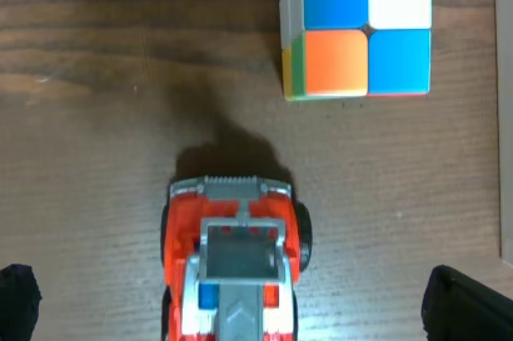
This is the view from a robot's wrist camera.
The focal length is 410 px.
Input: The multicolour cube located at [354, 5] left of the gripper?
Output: no
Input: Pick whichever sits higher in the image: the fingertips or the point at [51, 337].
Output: the fingertips
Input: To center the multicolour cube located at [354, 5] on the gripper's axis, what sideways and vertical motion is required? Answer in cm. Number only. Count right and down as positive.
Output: [5.0, -5.2]
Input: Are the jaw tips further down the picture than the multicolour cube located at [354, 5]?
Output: yes
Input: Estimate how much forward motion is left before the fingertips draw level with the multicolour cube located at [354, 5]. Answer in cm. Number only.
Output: 9.0
